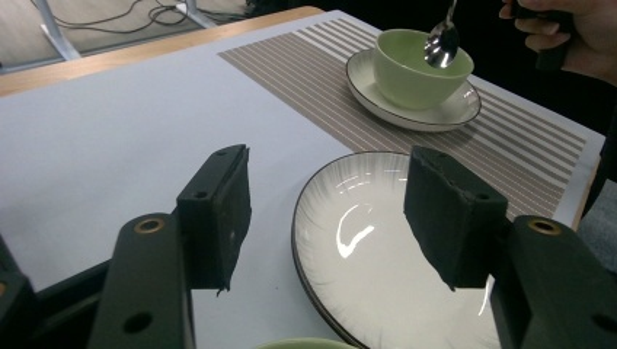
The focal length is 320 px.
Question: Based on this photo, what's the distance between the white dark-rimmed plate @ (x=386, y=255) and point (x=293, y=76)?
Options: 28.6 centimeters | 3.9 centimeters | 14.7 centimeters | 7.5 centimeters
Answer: 28.6 centimeters

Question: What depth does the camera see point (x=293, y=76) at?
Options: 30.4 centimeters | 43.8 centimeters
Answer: 43.8 centimeters

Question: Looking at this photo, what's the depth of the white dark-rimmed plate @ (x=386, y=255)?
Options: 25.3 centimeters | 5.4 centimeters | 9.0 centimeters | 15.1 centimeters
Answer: 25.3 centimeters

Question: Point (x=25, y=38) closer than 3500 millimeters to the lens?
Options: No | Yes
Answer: Yes

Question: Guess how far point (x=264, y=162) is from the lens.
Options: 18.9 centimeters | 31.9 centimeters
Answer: 31.9 centimeters

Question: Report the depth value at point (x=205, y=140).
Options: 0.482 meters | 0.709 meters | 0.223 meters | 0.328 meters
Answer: 0.328 meters

